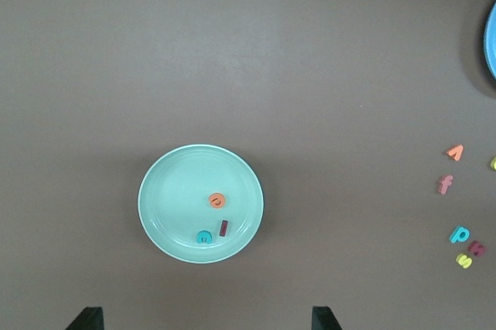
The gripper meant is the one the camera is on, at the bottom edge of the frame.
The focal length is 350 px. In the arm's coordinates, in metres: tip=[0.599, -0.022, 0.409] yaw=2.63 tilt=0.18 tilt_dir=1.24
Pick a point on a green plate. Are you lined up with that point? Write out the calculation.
Green plate: pixel (175, 206)
Spot straight below the gripper: (216, 154)
Gap right in the picture ~ -0.070 m
Gap up in the picture ~ -0.086 m
Picture right, in the arm's axes = (cos(yaw), sin(yaw)) = (cos(2.63), sin(2.63)) = (-0.872, 0.490)
Picture up, in the arm's axes = (-sin(yaw), cos(yaw)) = (-0.490, -0.872)
Move = gap right * picture right + gap up * picture up = -0.070 * (-0.872, 0.490) + (-0.086) * (-0.490, -0.872) = (0.103, 0.041) m
Target = tip + move = (0.599, -0.022) + (0.103, 0.041) = (0.702, 0.019) m
Distance to move = sqrt(0.103**2 + 0.041**2) = 0.111 m
Lined up (within 0.02 m)? 0.111 >= 0.02, so no
